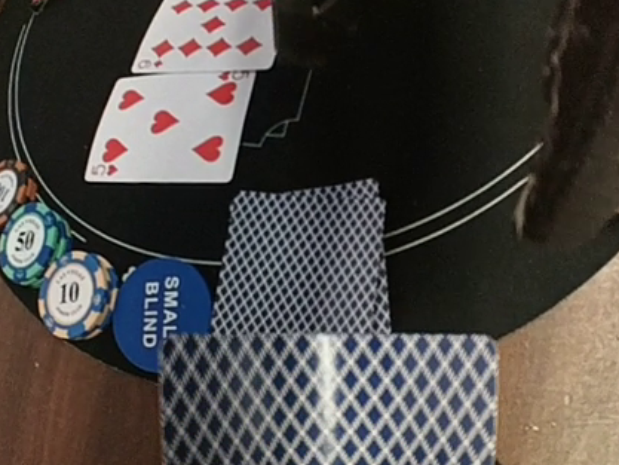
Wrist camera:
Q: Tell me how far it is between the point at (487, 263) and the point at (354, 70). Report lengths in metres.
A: 0.104 metres
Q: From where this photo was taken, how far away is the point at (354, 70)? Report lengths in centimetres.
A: 21.5 centimetres
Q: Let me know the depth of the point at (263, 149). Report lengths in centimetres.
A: 21.4 centimetres
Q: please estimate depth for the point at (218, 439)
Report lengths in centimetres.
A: 6.8 centimetres
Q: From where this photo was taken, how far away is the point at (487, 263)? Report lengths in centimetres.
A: 17.4 centimetres
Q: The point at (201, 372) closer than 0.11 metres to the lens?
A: yes
